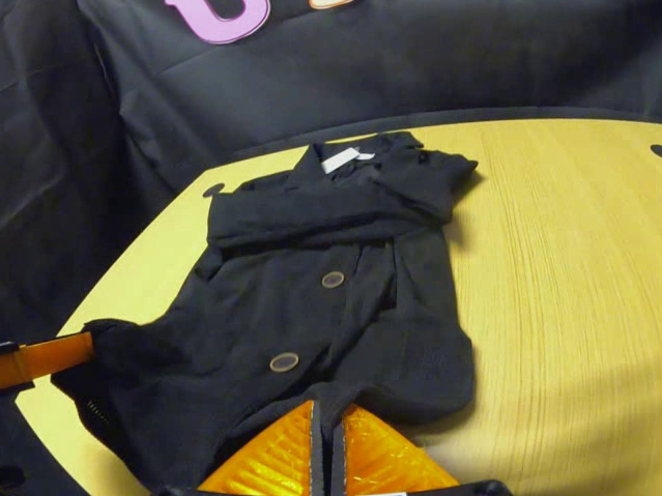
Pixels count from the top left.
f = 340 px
[request] How far is the spot at pixel (60,409) from me, looking through this camera?
[reply] The distance from the camera to the spot at pixel (60,409) is 24.5 centimetres.
[request] Relative to the camera, is the spot at pixel (101,192) farther off than the spot at pixel (441,326)? True or false?
[reply] true
[request] Estimate the distance between the camera and the spot at pixel (166,305).
[reply] The z-distance from the camera to the spot at pixel (166,305) is 34.2 centimetres.
[request] How far is the spot at pixel (190,286) from me, looking through this camera?
[reply] Relative to the camera, the spot at pixel (190,286) sits at a depth of 33.3 centimetres.
